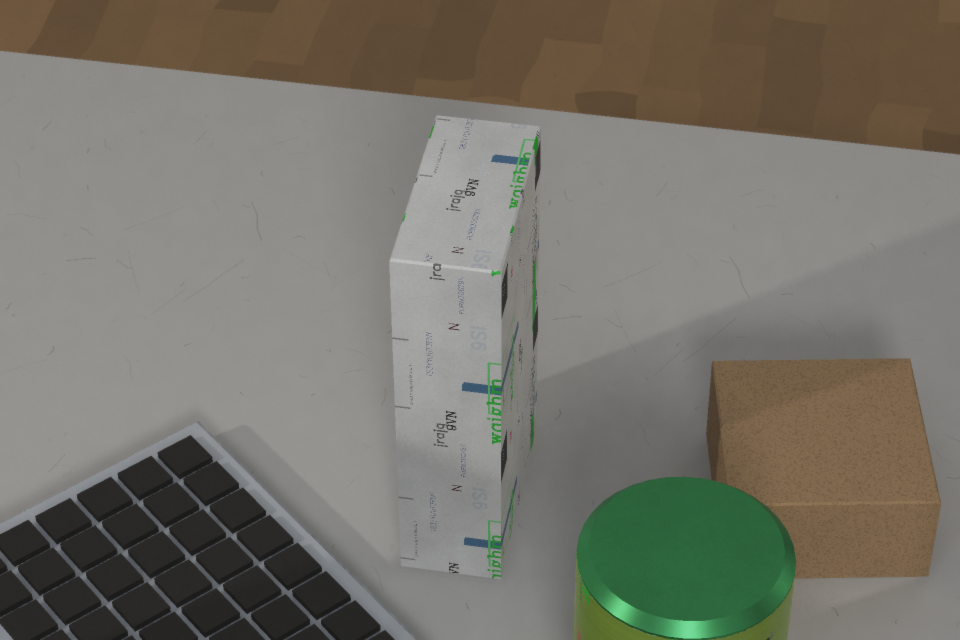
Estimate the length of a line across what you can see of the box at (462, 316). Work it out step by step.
Actual size: about 18.0 cm
Edges: (459, 573), (466, 118)
Apparent size = sqrt((466 - 459)^2 + (573 - 118)^2) = 455 px
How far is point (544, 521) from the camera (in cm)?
98.4
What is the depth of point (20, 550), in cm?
95.0
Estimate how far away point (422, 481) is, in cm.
93.0
